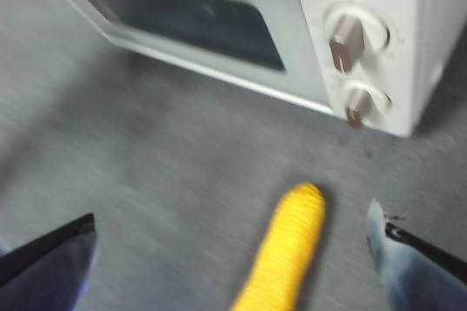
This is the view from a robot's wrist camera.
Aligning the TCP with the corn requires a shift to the right.
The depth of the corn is 30 cm.
